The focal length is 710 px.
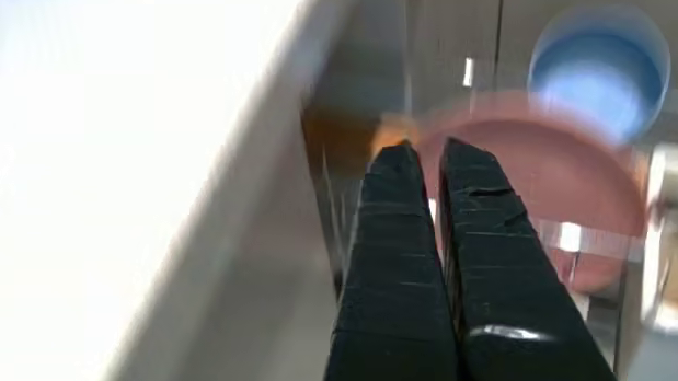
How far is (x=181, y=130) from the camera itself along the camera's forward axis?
25.8cm

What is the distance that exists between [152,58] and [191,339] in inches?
4.35

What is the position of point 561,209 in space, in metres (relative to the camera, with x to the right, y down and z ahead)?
(0.177, 0.015, 0.562)

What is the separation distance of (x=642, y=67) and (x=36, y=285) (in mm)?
543

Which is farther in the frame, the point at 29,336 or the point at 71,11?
the point at 71,11

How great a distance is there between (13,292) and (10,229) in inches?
1.02

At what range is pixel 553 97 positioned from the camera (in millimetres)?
629

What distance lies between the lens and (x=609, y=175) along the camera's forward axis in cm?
52.7

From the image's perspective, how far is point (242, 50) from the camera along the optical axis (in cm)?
27.5

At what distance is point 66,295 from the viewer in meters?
0.23

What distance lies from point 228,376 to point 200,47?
171 millimetres

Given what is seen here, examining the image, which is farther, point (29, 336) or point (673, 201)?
point (673, 201)

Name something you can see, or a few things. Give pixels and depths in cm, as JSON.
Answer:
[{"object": "pink plate", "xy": [563, 179], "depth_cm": 55.0}]

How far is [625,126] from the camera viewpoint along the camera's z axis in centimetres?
61.1

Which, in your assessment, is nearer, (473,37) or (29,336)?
(29,336)

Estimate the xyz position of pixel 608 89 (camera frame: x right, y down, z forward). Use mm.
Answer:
(240, -90, 628)

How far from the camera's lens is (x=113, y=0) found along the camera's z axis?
1.006ft

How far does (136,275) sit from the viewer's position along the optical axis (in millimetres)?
227
